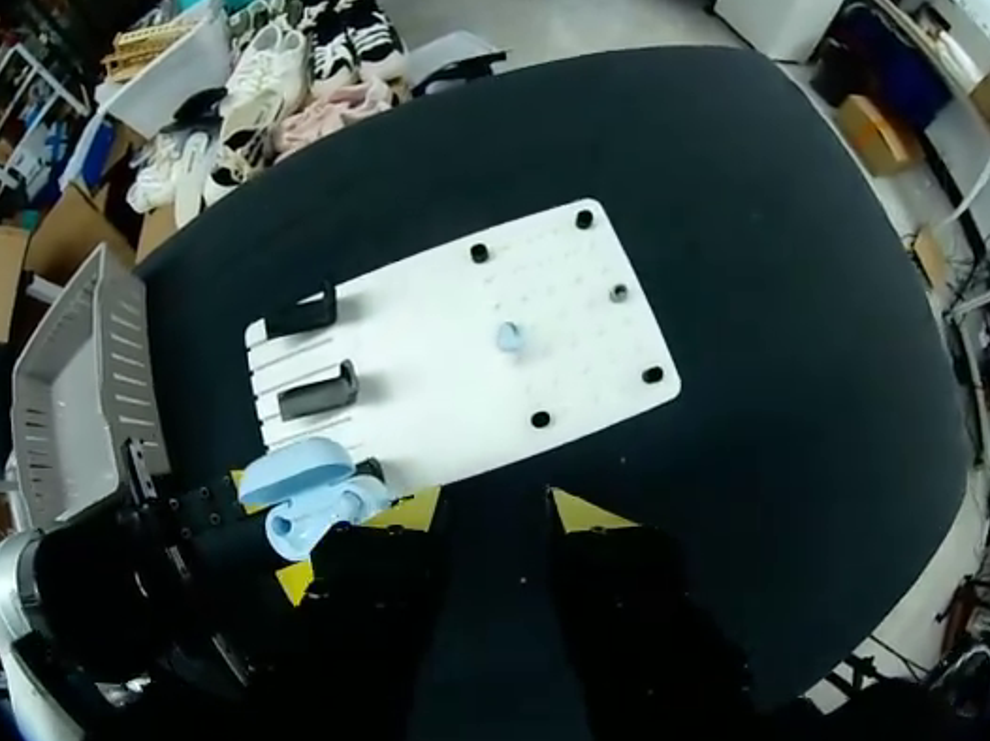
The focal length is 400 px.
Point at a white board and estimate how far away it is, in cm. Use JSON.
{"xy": [445, 407], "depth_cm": 25.8}
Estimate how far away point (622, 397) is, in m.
0.252
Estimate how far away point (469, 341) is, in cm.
26.6
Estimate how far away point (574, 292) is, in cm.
26.9
